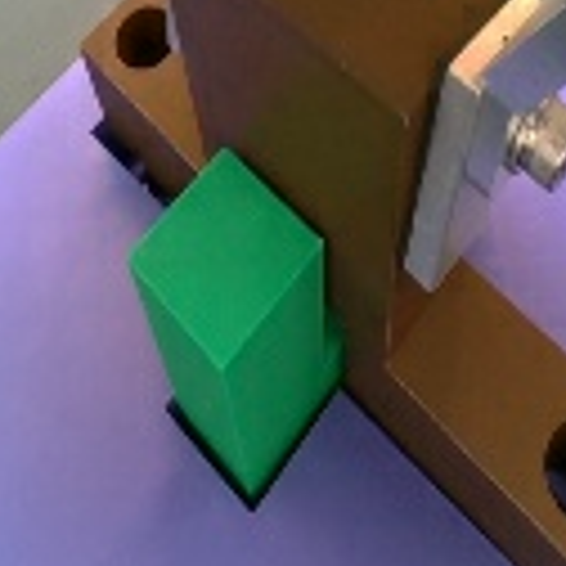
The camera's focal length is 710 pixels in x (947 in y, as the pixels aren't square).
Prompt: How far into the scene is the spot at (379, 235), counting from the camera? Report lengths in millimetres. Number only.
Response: 141

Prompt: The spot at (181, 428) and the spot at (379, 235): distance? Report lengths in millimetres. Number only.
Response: 80

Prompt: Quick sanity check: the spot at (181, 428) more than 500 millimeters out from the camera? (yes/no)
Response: no

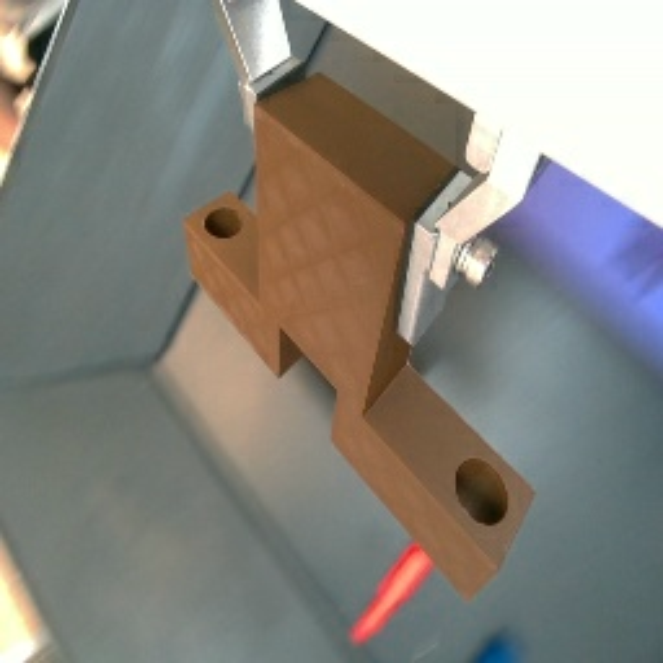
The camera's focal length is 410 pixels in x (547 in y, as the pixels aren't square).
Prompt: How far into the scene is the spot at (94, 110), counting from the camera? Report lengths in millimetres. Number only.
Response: 417

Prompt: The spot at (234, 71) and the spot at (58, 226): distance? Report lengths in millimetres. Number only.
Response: 233

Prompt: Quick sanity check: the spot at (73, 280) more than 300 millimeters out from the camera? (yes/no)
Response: yes

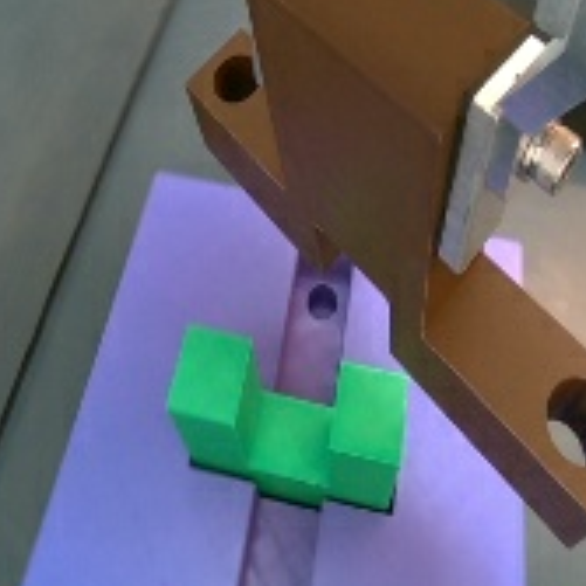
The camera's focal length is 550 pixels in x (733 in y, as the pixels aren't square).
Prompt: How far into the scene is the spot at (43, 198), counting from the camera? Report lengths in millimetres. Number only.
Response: 386

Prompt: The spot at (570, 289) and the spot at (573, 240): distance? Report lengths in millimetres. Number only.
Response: 33

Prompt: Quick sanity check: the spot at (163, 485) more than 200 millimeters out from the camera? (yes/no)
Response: yes

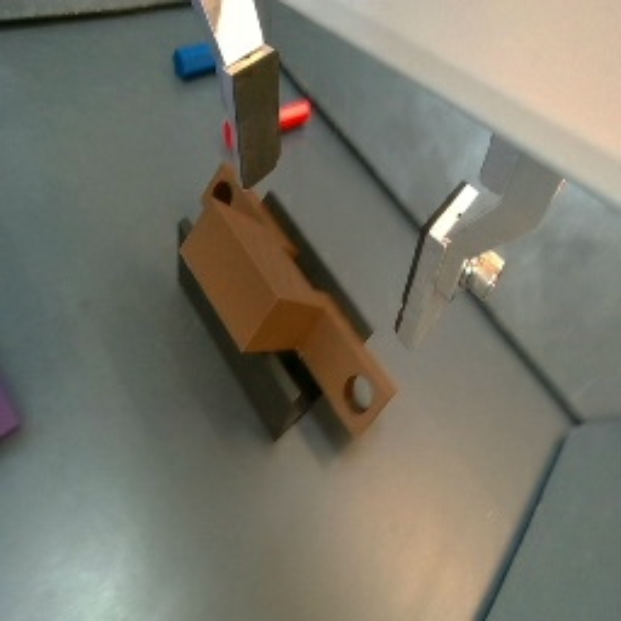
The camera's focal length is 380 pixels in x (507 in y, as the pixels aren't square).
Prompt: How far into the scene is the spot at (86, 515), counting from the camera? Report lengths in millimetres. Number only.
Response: 207

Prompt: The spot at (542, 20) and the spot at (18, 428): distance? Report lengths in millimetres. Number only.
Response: 269

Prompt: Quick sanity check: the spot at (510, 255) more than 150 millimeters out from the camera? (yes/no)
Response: yes

